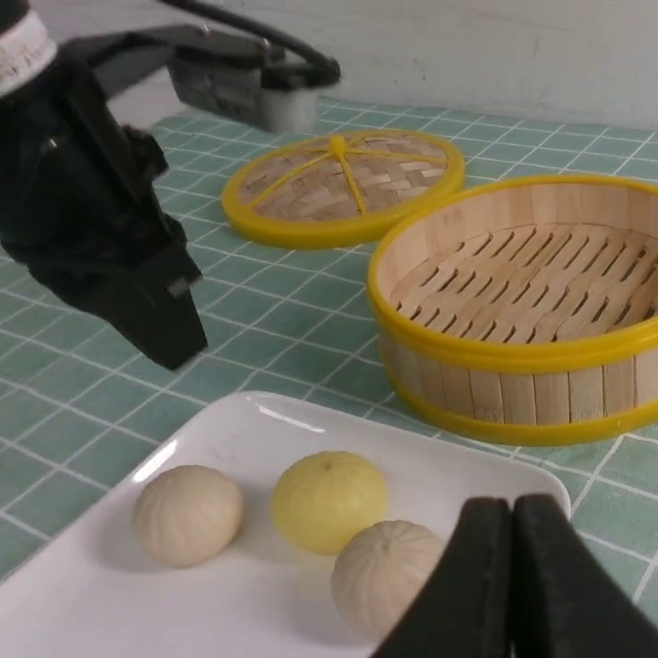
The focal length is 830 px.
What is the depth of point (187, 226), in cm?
69.4
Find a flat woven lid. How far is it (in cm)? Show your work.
Position in the image: (344, 182)
Endpoints: (223, 208), (465, 172)
Span in pixels = √((465 − 223)² + (208 − 172)²) = 245 px
Real span ≈ 19.8 cm
Depth = focal length × real span / span in pixels = 830 × 19.8 / 245 = 67.1 cm
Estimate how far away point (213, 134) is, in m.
0.862
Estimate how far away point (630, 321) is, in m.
0.448
